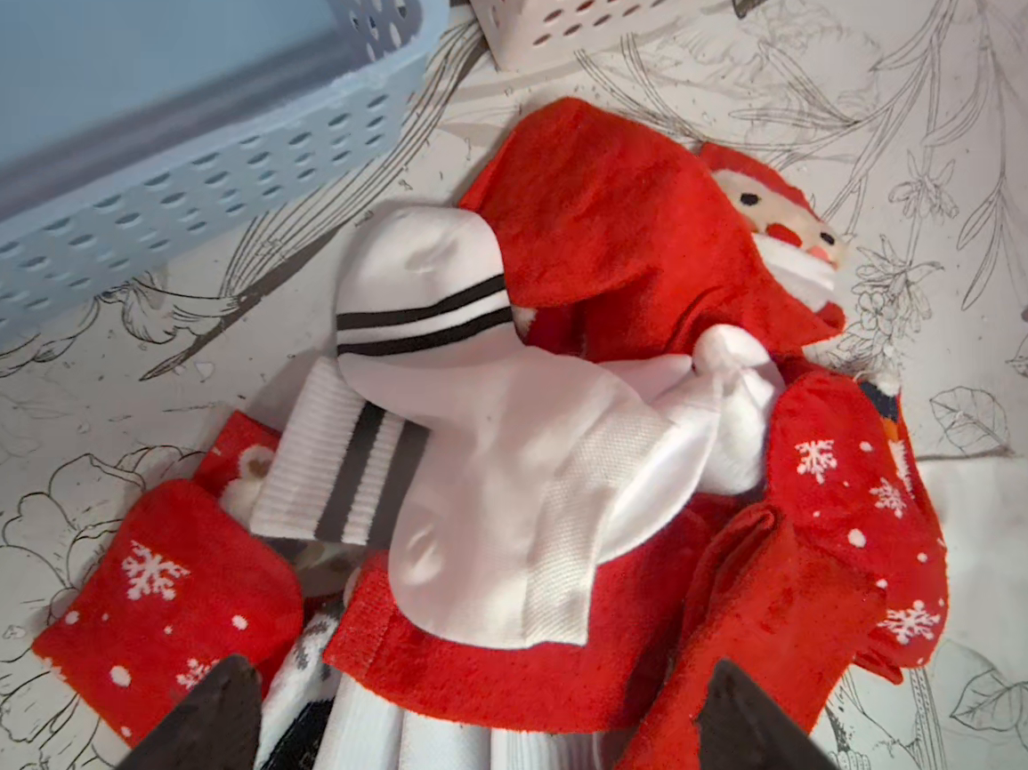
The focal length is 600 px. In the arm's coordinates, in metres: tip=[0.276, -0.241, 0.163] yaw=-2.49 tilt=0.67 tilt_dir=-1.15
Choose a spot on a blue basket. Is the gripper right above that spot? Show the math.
Blue basket: at (15, 55)
Where the gripper would land: (434, 594)
Error right in the picture ≈ -0.163 m
Error up in the picture ≈ 0.187 m
Picture right, in the arm's axes = (cos(yaw), sin(yaw)) = (cos(-2.49), sin(-2.49)) = (-0.795, -0.606)
Picture up, in the arm's axes = (-sin(yaw), cos(yaw)) = (0.606, -0.795)
Move = error right · picture right + error up · picture up = -0.163 · (-0.795, -0.606) + 0.187 · (0.606, -0.795) = (0.243, -0.050) m
Target = tip + move = (0.276, -0.241) + (0.243, -0.050) = (0.519, -0.291) m
Distance to move = √(0.243² + (-0.050)²) = 0.248 m
Lined up (within 0.02 m)? 0.248 ≥ 0.02, so no
